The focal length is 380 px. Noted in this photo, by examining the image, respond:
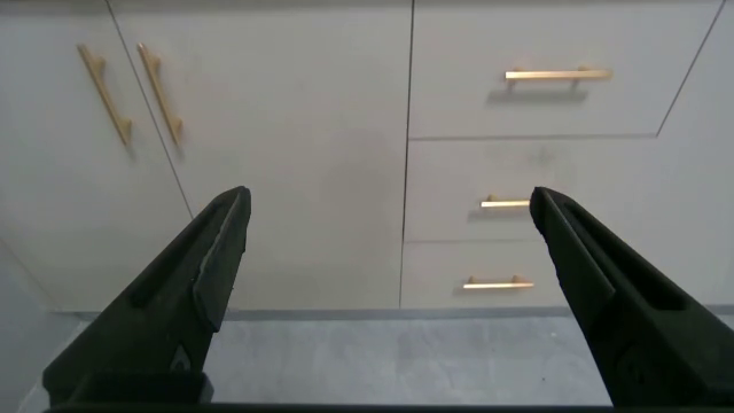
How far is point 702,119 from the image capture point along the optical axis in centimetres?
56.5

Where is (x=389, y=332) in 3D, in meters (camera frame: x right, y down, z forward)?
(0.052, 0.297, 0.885)

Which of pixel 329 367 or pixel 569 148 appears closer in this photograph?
pixel 569 148

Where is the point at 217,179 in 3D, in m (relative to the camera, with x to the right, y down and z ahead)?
(-0.251, -0.045, 0.628)

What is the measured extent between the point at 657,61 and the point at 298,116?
502 millimetres

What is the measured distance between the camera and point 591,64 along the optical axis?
508 mm

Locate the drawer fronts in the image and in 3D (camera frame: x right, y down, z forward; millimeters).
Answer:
(551, 79), at (248, -170, 505)

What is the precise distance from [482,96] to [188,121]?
434 mm

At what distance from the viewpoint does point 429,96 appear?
0.533 meters

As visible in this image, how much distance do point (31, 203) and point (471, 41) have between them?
0.786 meters

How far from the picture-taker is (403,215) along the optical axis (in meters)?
0.663

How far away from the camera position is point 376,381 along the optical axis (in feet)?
2.656

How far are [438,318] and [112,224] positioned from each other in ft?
2.349

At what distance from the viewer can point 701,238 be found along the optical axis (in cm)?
71.7

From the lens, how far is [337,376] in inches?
32.38

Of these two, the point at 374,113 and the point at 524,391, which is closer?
the point at 374,113

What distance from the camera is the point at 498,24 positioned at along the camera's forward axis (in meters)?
0.475

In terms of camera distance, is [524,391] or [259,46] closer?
[259,46]
